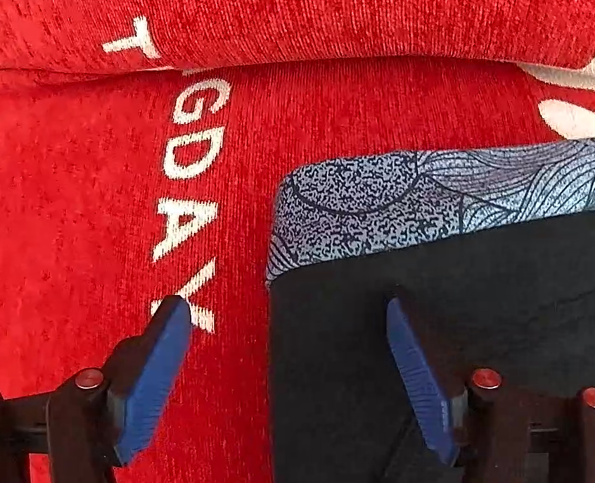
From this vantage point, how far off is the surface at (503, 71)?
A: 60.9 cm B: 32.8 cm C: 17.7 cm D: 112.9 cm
C: 17.7 cm
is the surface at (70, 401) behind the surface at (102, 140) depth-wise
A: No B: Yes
A: No
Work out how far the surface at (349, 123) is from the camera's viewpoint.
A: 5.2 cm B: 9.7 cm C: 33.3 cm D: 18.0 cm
D: 18.0 cm
